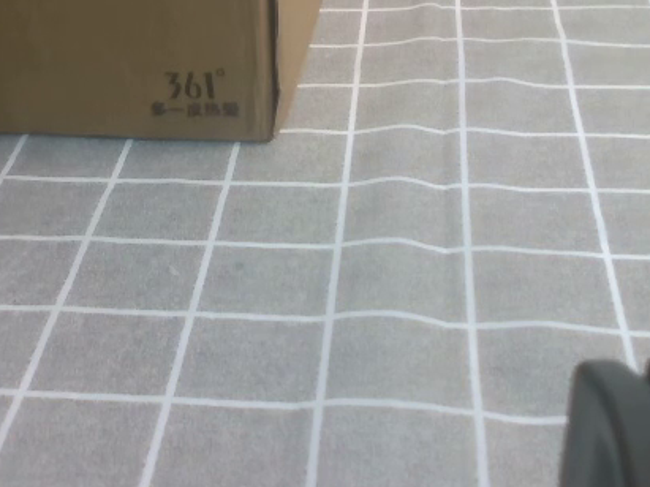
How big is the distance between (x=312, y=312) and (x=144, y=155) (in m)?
0.123

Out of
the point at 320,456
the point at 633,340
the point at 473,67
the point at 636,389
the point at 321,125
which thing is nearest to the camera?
the point at 636,389

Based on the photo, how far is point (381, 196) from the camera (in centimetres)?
37.6

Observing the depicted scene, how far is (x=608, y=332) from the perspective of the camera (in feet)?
1.039

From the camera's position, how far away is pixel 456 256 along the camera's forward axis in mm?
347

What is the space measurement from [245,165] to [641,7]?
234 millimetres

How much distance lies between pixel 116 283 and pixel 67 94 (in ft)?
0.337

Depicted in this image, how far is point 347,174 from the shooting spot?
389 mm

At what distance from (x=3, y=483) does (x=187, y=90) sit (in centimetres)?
18.2

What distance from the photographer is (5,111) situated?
0.408m

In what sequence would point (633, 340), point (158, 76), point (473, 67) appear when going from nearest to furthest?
1. point (633, 340)
2. point (158, 76)
3. point (473, 67)

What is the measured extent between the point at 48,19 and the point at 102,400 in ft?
0.533

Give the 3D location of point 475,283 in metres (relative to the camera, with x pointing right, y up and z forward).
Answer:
(0.052, -0.014, 0.336)

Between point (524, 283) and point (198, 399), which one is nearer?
point (198, 399)

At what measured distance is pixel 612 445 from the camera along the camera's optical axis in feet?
0.288

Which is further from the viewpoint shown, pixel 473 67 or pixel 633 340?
pixel 473 67

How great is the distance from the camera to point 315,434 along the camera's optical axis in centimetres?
28.4

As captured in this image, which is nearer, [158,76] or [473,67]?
[158,76]

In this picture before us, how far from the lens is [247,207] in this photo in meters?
0.374

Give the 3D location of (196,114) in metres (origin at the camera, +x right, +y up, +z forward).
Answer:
(-0.054, 0.055, 0.400)

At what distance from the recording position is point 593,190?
377mm

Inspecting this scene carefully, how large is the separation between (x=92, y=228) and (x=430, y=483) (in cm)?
17.0

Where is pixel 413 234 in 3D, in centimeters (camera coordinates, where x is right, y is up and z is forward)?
(3.3, 0.3, 35.7)
